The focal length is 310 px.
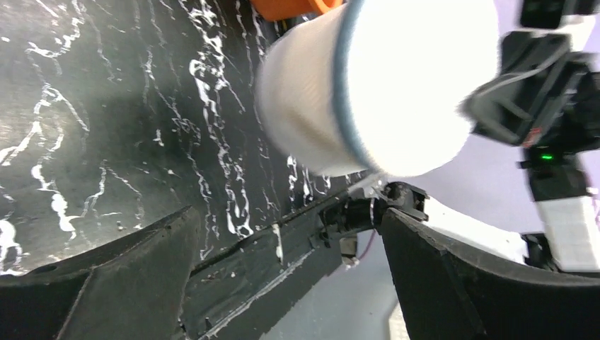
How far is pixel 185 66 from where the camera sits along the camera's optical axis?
1.082 ft

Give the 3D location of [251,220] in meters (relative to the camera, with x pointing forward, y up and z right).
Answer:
(0.393, -0.061, -0.055)

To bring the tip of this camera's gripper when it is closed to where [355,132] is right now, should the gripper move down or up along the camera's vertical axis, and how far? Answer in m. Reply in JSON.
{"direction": "up", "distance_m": 0.043}

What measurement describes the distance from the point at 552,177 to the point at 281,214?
0.34 meters

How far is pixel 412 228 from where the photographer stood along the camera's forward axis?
0.362ft

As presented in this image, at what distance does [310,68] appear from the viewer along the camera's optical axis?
19.8 centimetres

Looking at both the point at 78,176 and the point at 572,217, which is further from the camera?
the point at 572,217

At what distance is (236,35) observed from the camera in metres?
0.41

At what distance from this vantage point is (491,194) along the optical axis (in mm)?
719

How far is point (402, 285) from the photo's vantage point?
0.12m

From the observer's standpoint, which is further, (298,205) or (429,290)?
(298,205)

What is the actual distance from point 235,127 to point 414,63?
0.24m

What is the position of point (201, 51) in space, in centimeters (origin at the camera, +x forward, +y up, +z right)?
(35.1, 14.0, -10.8)

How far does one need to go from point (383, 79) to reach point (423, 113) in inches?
1.90

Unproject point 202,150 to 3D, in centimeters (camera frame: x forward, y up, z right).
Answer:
(33.8, 2.5, -10.1)

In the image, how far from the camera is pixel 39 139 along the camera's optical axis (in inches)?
8.52

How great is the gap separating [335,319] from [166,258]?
50.8 cm

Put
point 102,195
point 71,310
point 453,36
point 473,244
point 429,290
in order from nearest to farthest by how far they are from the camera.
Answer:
point 71,310 < point 429,290 < point 453,36 < point 102,195 < point 473,244

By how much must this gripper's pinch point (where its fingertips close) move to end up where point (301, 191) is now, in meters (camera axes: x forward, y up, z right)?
(0.346, -0.012, 0.013)

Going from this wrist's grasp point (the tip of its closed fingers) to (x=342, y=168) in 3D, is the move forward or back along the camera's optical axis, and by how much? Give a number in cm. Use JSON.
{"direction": "forward", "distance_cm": 8.2}

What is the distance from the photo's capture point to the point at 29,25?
0.716ft

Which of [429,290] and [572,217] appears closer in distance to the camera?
[429,290]

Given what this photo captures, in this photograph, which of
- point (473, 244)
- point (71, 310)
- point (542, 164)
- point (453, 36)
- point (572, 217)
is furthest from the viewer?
point (473, 244)

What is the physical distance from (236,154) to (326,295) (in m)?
0.31

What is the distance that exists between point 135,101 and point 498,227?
2.646 ft

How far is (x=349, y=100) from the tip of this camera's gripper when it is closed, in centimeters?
7.9

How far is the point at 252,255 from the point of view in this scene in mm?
390
